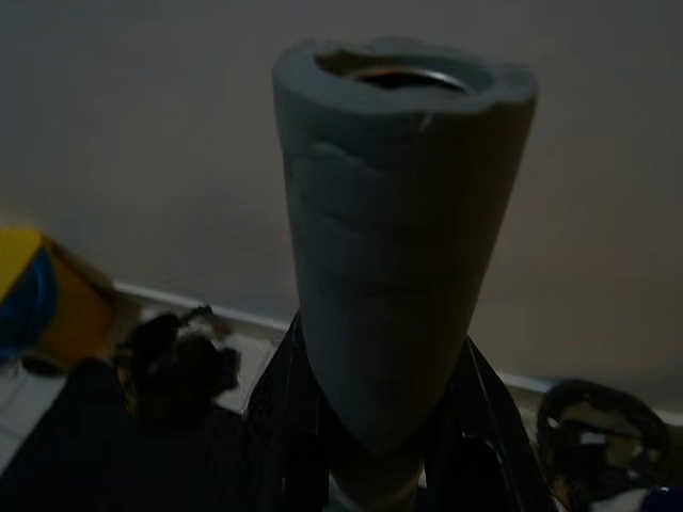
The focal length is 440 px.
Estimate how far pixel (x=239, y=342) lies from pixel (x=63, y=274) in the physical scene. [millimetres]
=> about 352 millimetres
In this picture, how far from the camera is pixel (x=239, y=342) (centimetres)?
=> about 83.0 centimetres
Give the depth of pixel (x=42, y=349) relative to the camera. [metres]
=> about 0.804 metres
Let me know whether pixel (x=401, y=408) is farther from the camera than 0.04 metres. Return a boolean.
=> true
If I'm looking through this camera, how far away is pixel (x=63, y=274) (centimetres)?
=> about 80.5 centimetres
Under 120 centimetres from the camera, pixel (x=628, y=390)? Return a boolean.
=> true
